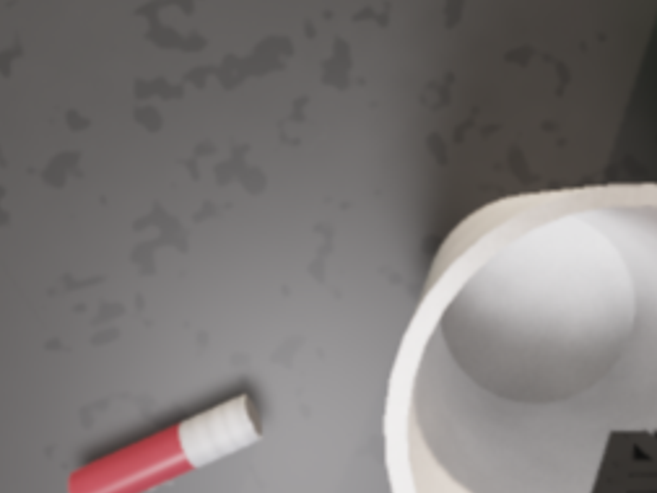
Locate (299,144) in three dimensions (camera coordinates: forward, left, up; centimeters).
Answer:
(20.8, 0.6, 2.4)

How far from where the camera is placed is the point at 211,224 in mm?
212

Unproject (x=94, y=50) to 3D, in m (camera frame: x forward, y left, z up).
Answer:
(0.206, 0.053, 0.045)

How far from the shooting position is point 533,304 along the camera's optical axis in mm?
208

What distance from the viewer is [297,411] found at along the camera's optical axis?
21.9cm

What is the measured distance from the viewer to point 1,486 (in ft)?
0.737

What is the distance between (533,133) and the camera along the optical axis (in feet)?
0.674

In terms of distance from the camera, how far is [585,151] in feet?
0.675

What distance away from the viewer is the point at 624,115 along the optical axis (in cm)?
20.4

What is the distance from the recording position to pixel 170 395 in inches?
8.64
